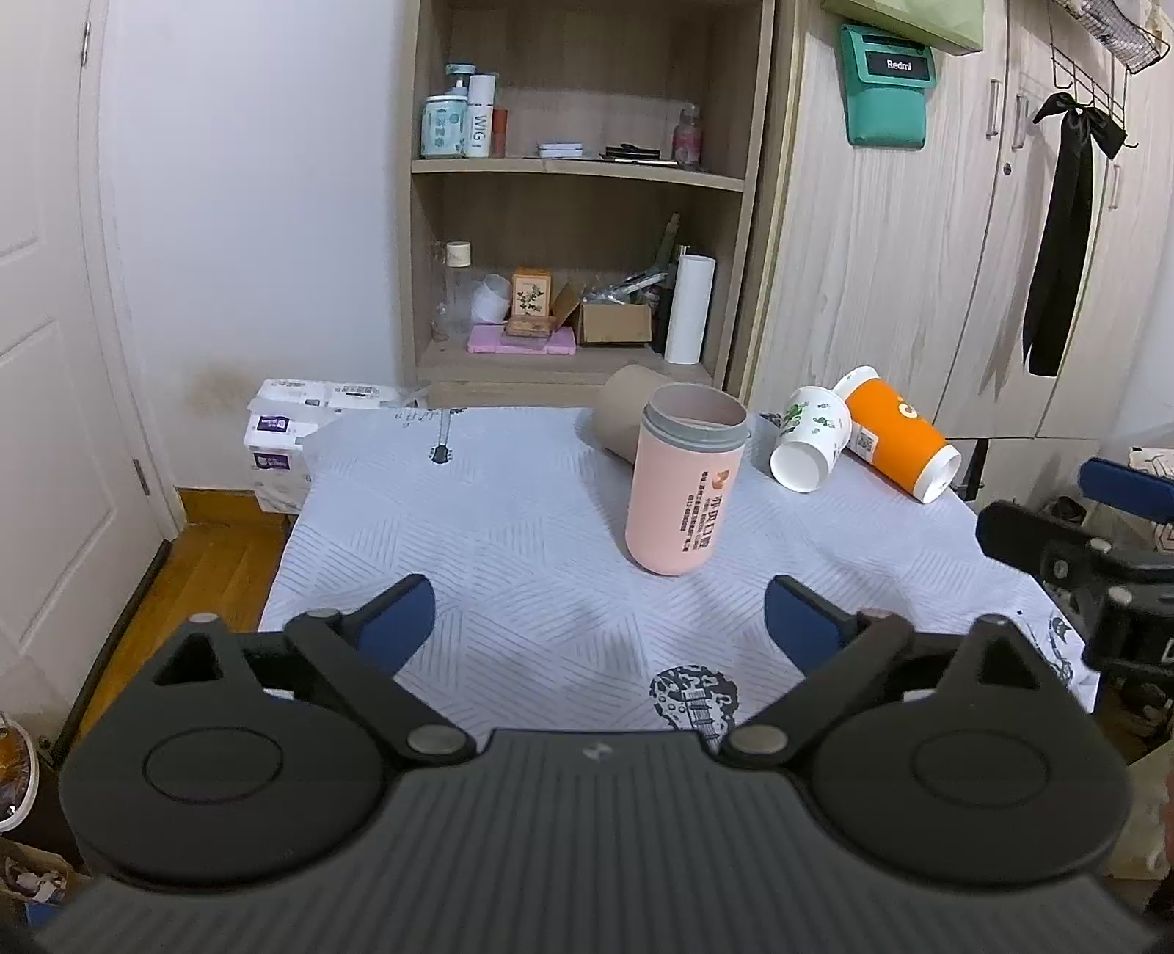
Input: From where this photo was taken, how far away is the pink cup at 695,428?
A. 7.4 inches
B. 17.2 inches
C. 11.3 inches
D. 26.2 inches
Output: C.
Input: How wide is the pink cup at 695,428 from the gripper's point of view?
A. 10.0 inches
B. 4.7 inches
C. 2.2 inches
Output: C.
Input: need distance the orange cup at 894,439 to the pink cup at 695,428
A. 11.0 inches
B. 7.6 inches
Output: A.
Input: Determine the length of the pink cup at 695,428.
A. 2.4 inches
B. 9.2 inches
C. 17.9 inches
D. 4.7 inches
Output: D.
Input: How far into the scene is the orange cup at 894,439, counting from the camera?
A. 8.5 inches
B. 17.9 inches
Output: B.
